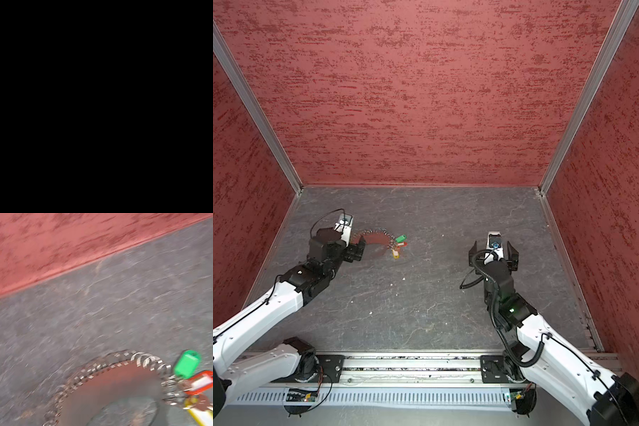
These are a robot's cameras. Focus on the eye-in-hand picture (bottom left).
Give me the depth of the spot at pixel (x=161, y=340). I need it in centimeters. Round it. Approx. 34 centimeters
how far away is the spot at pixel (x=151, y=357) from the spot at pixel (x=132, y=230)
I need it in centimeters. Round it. Approx. 31 centimeters
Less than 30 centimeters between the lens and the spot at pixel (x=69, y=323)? No
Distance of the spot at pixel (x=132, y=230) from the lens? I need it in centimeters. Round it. Approx. 51 centimeters
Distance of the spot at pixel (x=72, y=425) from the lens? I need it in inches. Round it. Approx. 11 inches
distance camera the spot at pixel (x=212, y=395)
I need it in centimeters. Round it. Approx. 29 centimeters
